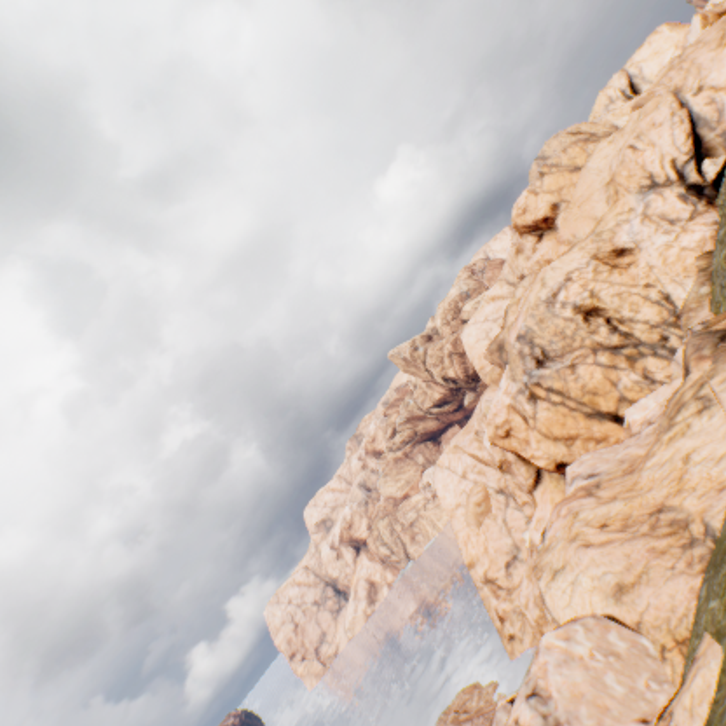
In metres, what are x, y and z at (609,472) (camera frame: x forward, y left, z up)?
(35.88, -14.94, -6.27)

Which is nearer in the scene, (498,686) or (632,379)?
(632,379)

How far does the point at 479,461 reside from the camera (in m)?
76.5

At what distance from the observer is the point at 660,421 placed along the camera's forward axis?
3684 cm

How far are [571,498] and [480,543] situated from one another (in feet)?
156

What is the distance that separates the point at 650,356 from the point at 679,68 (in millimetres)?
25176

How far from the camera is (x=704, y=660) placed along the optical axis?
20461 millimetres

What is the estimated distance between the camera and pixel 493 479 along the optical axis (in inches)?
2991

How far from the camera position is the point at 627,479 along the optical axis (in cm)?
3322

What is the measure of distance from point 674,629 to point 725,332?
16.5m

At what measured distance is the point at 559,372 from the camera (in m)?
51.3

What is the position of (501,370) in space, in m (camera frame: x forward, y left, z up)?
(71.51, -17.35, -0.42)

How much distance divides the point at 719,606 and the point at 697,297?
28.5 m

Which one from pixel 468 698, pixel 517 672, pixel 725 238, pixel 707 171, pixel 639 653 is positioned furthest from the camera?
pixel 468 698

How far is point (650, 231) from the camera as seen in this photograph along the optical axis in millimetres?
49640

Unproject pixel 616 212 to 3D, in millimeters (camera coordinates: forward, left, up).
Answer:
(53004, -23941, 14563)

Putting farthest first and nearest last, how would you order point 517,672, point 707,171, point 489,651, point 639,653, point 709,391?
point 489,651, point 517,672, point 707,171, point 709,391, point 639,653

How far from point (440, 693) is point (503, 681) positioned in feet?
60.8

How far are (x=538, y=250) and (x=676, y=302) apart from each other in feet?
78.2

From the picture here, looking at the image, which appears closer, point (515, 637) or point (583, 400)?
point (583, 400)

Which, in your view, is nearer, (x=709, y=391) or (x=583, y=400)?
(x=709, y=391)

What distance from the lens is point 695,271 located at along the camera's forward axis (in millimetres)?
46798

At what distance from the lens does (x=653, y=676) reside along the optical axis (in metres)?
23.4
